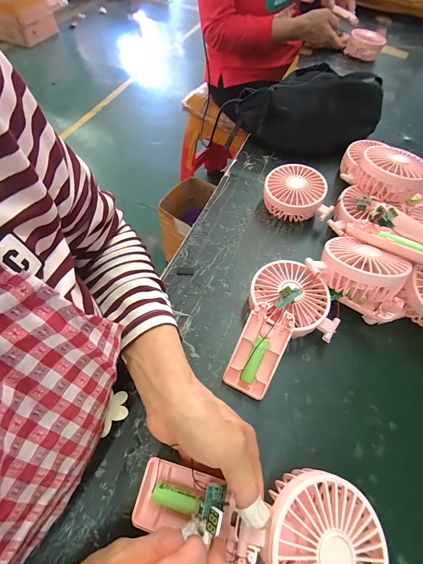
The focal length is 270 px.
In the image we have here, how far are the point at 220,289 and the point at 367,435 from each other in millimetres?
220

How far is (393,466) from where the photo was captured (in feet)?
0.865

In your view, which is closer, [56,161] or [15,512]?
[15,512]

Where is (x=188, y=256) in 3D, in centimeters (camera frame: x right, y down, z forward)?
(-3.2, -3.5, 38.3)

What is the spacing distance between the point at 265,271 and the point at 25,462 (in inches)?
10.39

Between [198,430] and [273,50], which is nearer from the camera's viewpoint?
[198,430]

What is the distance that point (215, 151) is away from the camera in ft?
4.361

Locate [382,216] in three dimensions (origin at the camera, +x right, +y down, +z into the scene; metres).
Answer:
(0.206, -0.079, 0.327)

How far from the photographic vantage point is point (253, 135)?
1.632 ft

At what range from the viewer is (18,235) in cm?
15.7

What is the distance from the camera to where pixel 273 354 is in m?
0.283

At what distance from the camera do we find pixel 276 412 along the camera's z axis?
28.7 cm

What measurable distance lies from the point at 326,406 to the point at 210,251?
234 mm

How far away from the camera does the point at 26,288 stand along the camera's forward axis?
14.1cm

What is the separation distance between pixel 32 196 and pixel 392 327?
386 millimetres

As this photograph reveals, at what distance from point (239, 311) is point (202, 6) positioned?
78.0 cm

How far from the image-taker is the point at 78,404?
0.608 feet

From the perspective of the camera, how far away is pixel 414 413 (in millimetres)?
287

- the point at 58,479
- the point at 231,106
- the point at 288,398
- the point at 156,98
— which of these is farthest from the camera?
the point at 156,98

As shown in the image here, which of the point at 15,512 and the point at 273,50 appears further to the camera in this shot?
the point at 273,50

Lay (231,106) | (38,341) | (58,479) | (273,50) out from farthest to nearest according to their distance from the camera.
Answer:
(231,106) → (273,50) → (58,479) → (38,341)

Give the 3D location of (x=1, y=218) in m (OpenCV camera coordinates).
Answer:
(-0.112, -0.034, 0.148)

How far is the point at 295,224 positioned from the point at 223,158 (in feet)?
3.502
